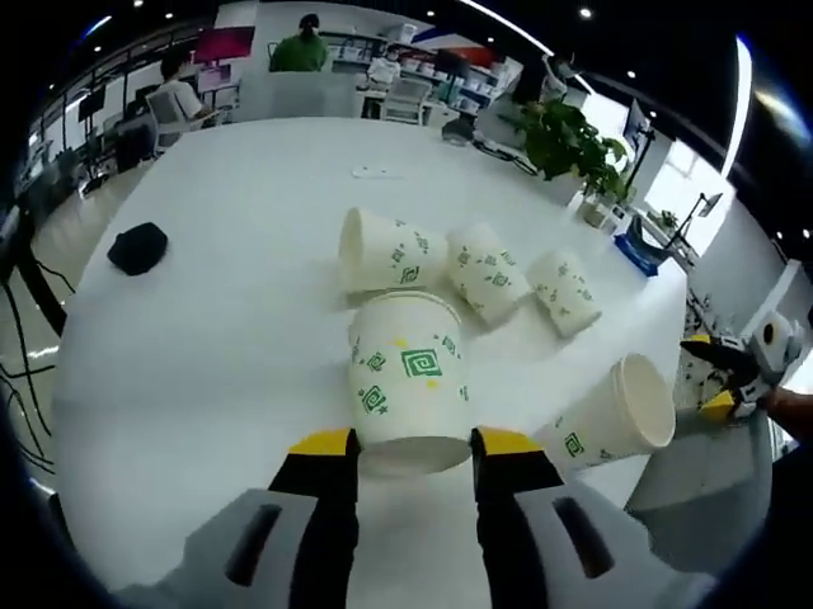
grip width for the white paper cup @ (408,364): 2 inches.
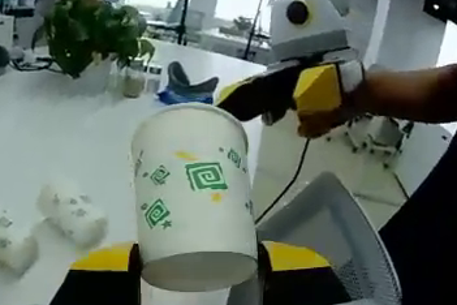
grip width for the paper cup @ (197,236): 2 inches.
